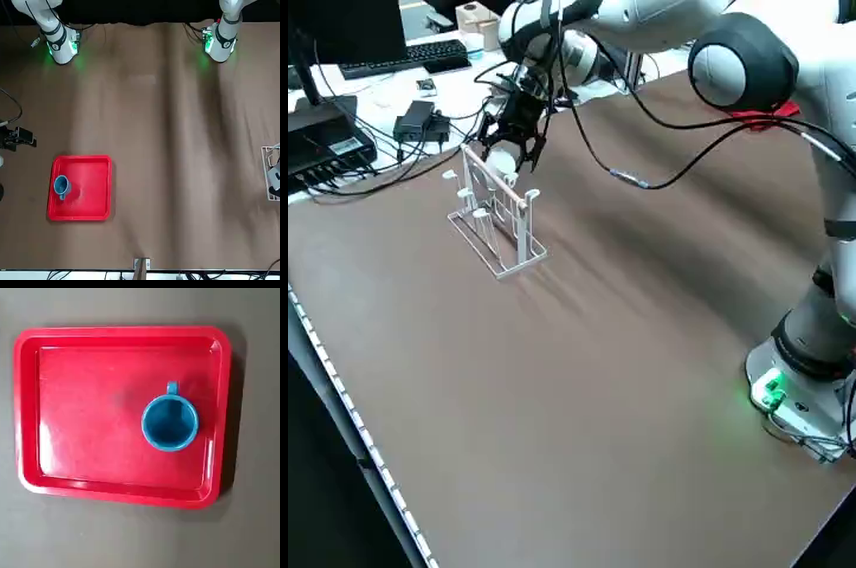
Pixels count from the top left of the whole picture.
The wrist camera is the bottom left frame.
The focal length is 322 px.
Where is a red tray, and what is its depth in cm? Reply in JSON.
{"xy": [75, 451], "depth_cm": 54.3}
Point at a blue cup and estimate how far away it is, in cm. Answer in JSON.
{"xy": [169, 422], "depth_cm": 49.5}
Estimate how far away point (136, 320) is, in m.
0.484
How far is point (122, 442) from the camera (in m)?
0.523
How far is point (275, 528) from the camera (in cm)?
49.5
